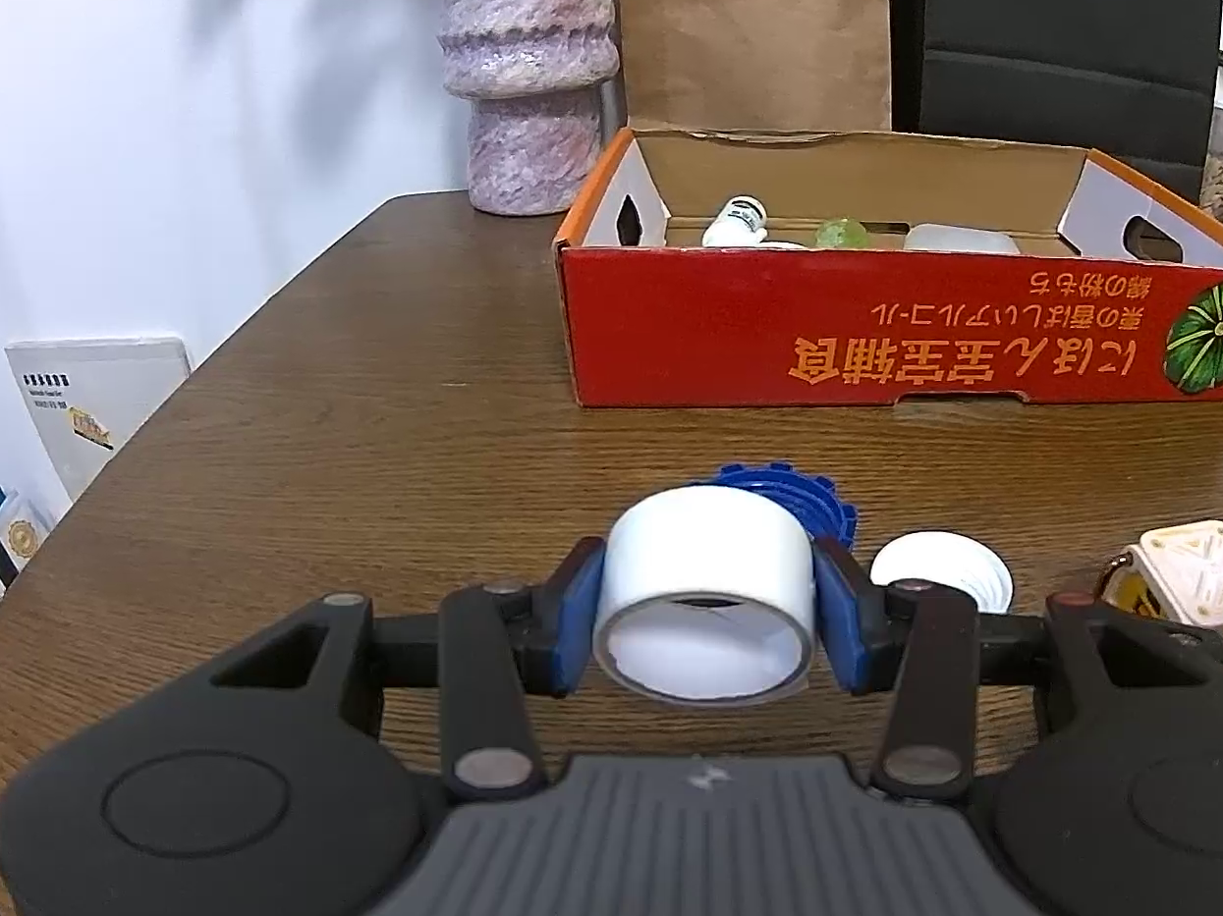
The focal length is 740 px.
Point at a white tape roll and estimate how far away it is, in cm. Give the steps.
Position in the image: (706, 584)
Edge pixels: (601, 591), (812, 598)
Size in the image = √((812 − 601)² + (598 − 591)²) = 211 px
Physical size ≈ 3.8 cm
Distance = focal length × physical size / size in the image = 740 × 3.8 / 211 = 13.3 cm
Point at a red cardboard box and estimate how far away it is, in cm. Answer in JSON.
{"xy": [1127, 296], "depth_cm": 26.9}
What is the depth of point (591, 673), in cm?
18.6
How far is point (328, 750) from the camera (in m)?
0.056
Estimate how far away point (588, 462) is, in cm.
27.1
